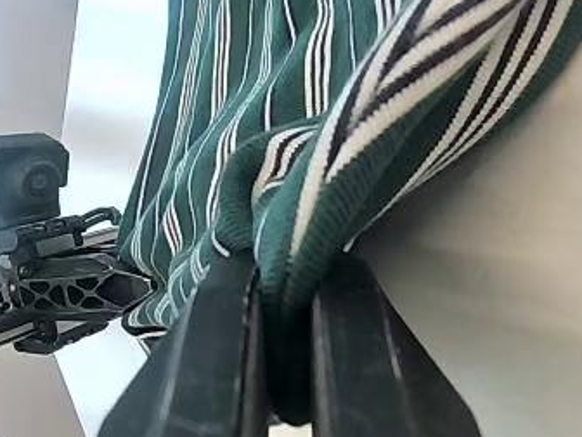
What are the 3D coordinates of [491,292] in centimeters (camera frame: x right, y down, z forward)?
(3.5, 1.3, 9.4)

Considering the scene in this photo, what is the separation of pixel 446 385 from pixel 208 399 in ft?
0.094

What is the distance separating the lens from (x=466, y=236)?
0.321ft

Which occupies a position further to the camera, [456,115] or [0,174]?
[0,174]

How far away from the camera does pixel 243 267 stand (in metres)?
0.078

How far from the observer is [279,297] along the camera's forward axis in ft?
0.245

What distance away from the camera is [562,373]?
8.6cm

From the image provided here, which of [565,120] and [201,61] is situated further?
[201,61]

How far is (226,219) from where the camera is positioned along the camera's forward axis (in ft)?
0.364

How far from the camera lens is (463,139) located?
0.092 metres

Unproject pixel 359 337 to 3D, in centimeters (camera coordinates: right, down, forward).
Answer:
(0.9, 1.5, 6.6)

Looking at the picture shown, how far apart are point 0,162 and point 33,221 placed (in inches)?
1.33

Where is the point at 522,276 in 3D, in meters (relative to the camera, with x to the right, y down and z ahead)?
(0.039, 0.010, 0.090)

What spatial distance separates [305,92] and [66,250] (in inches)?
7.54

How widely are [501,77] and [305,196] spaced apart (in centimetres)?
4.0

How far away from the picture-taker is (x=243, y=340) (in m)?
0.065

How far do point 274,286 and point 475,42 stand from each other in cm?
4.5

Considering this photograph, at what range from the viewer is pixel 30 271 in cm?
26.1

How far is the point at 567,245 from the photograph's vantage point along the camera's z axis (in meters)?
0.086
